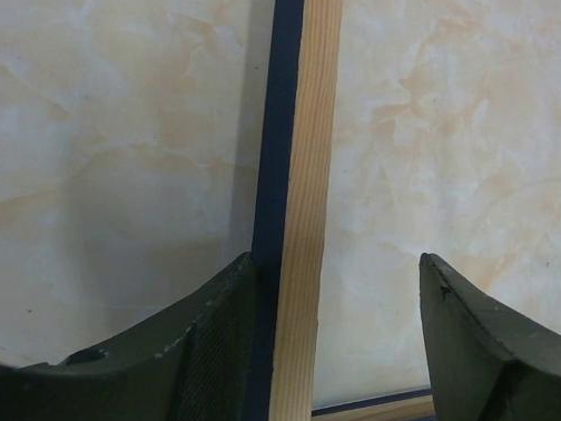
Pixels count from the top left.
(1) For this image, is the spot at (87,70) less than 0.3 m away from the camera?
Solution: Yes.
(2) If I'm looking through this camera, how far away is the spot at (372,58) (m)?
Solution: 0.190 m.
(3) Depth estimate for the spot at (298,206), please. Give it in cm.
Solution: 15.5 cm.
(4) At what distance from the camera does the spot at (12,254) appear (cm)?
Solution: 12.8 cm.
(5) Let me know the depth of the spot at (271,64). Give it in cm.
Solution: 16.6 cm.
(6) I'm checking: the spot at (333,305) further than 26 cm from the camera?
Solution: No.
